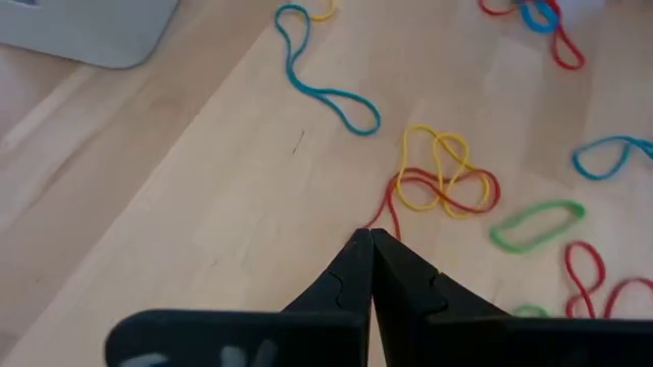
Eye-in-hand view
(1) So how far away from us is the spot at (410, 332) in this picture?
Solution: 6.4 centimetres
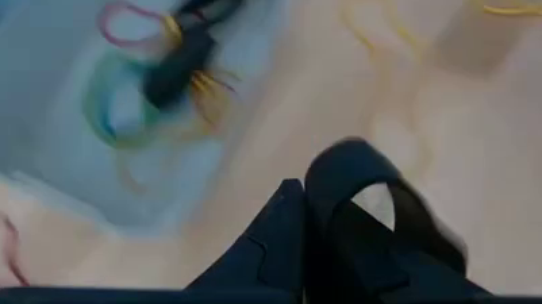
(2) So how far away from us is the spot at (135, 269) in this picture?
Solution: 27.5 centimetres
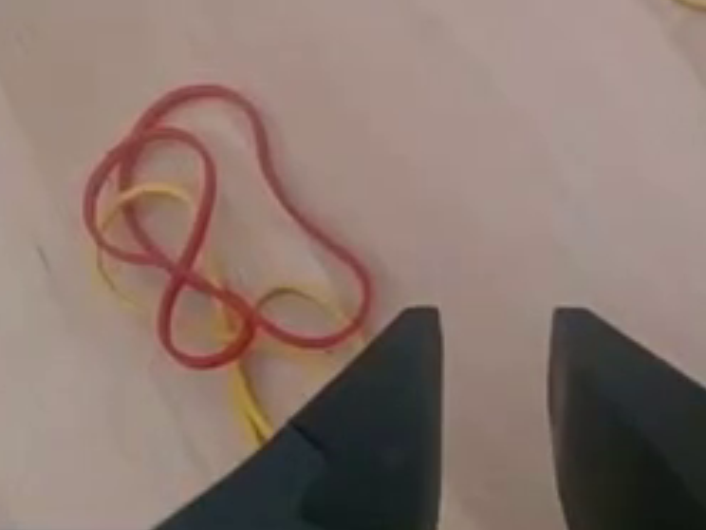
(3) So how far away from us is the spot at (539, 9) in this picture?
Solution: 20.7 centimetres
